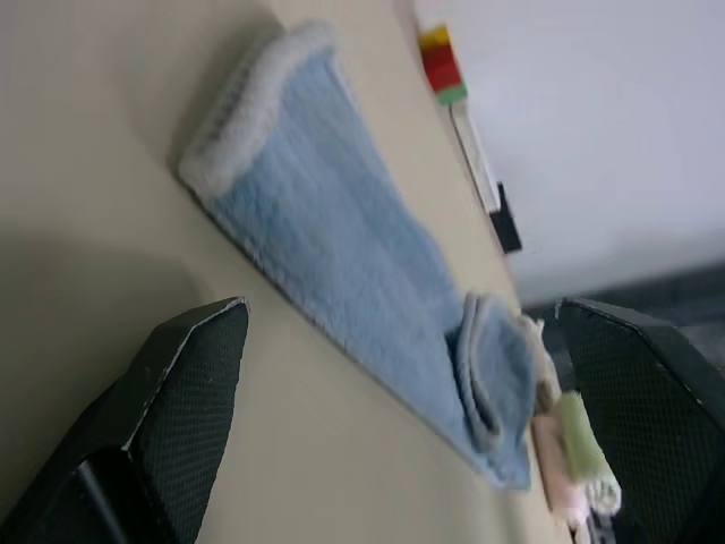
i need the depth for the towel @ <340, 262>
In cm, please. Approximately 14.6 centimetres.
What is the depth value of the point at <357, 307>? In cm, please. Approximately 15.2 centimetres.
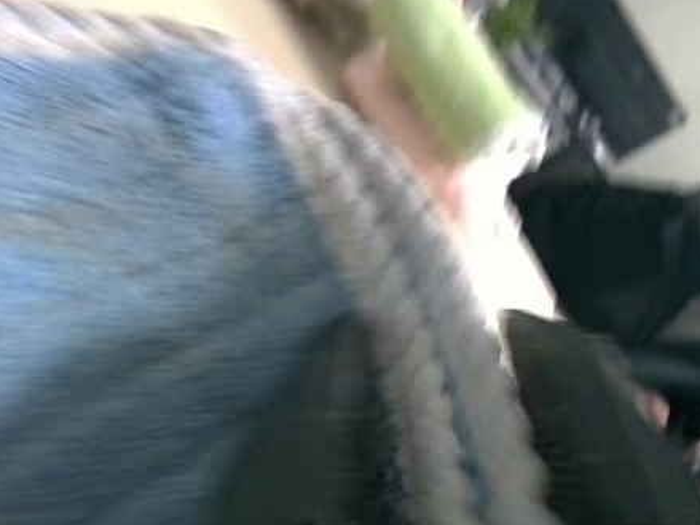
i need the depth for the point at <128, 436>
In cm, please. Approximately 8.4 centimetres.
What is the depth value of the point at <123, 474>? In cm, please. Approximately 8.1 centimetres.
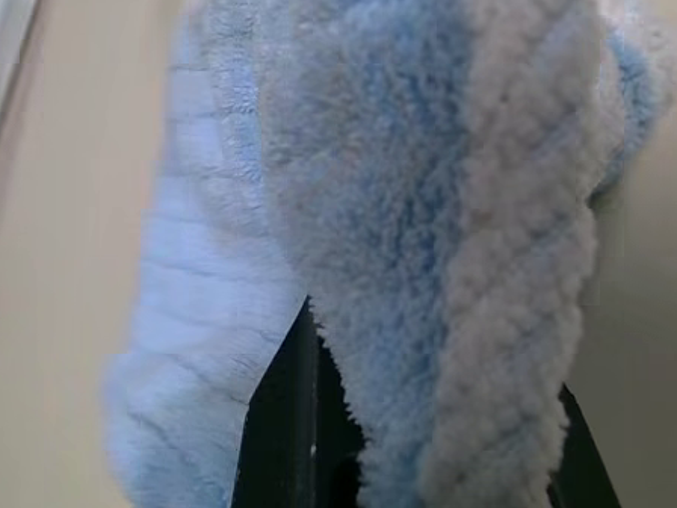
i need the depth for the terry cloth @ <425, 141>
In cm, please. Approximately 5.3 centimetres.
What is the depth value of the point at <142, 467>? In cm, please. Approximately 10.0 centimetres.
